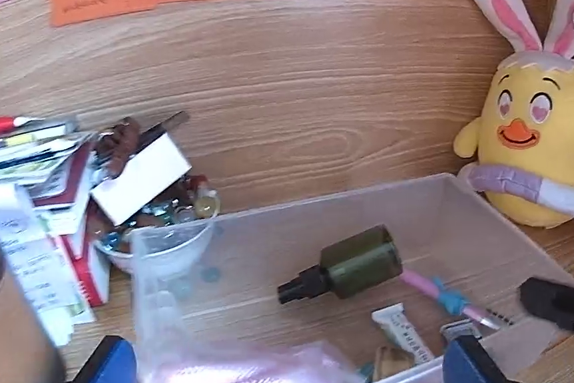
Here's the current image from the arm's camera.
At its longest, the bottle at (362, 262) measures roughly 9 cm.
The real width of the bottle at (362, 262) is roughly 4 cm.
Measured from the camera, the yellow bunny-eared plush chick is 32 cm away.
